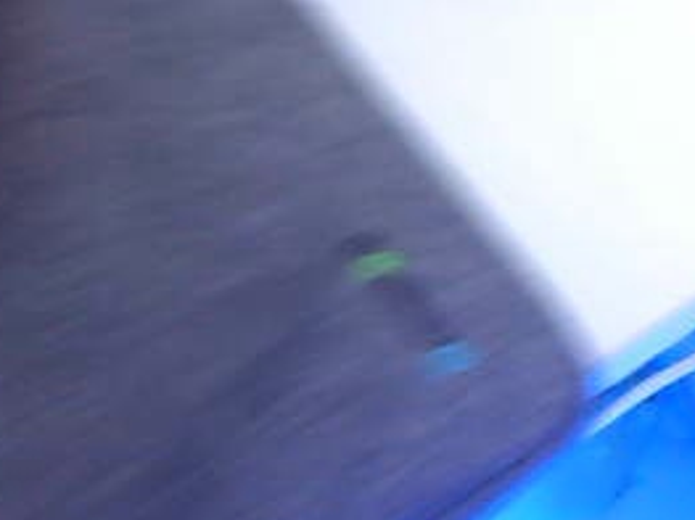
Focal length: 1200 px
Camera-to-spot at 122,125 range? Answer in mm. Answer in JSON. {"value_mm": 355}
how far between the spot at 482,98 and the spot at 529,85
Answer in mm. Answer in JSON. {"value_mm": 16}
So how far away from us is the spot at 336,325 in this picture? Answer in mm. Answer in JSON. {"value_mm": 314}
